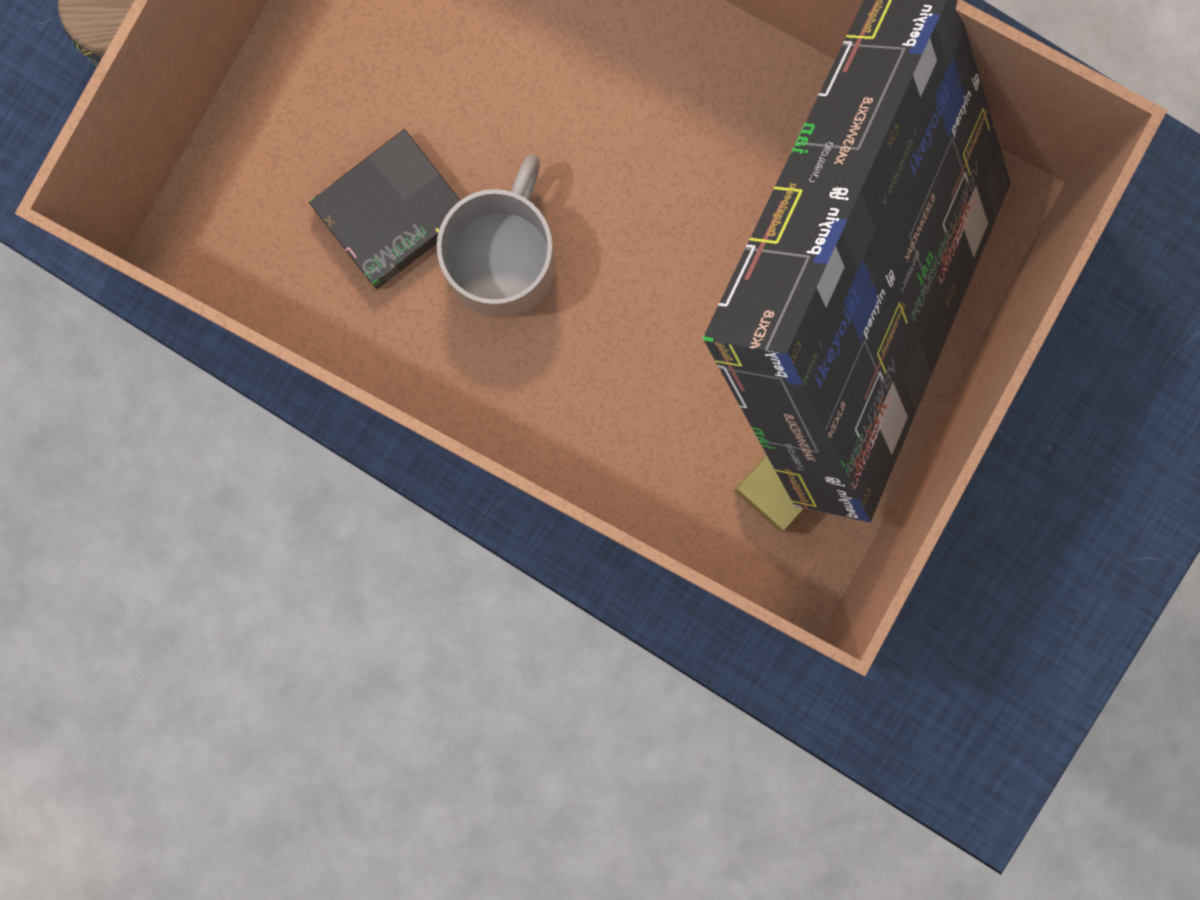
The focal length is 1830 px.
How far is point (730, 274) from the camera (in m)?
1.355
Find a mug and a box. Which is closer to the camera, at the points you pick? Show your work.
Mug: at (498, 248), depth ~ 135.2 cm
Box: at (863, 256), depth ~ 109.2 cm
Compare the depths: 109.2 < 135.2
Closer to the camera: box
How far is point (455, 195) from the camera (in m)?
1.329
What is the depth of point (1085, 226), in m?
1.163
